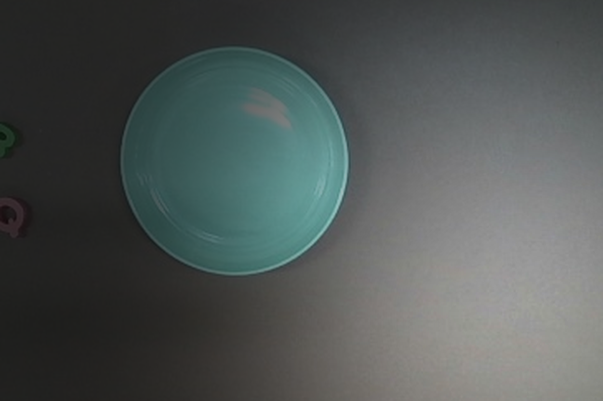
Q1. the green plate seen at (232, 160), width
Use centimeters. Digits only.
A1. 19.9

